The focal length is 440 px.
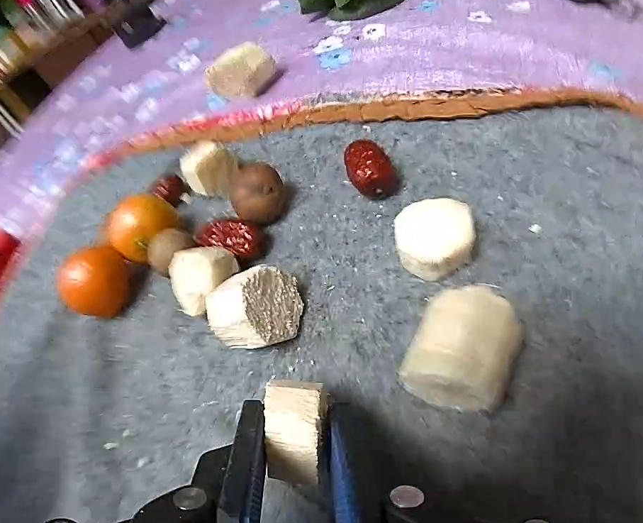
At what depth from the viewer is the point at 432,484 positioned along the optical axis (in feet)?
0.364

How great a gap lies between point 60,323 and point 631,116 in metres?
0.304

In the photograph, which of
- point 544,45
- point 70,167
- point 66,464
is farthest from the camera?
point 70,167

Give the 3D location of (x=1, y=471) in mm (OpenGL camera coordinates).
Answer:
(-164, -104, -160)

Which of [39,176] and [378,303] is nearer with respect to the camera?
[378,303]

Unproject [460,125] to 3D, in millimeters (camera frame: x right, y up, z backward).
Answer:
(64, 63, -188)

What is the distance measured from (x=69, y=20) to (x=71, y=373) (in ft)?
6.081

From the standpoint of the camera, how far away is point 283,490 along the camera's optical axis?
0.404 ft

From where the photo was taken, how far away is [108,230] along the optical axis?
0.197m

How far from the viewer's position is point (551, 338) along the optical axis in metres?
0.124

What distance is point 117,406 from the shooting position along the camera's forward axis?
163mm

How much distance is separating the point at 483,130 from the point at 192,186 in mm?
142

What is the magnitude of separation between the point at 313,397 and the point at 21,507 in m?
0.161

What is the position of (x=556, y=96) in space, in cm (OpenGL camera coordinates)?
(10.8, 7.7, -16.9)

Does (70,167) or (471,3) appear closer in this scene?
(471,3)

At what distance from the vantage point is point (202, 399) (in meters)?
0.152

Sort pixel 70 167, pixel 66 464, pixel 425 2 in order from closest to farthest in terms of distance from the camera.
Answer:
pixel 66 464 < pixel 425 2 < pixel 70 167

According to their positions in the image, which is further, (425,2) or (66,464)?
(425,2)

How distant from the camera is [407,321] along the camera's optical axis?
0.146 meters

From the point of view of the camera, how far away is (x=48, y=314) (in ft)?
0.715

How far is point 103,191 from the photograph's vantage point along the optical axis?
267mm

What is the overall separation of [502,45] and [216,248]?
0.694 ft

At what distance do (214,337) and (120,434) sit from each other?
57 mm
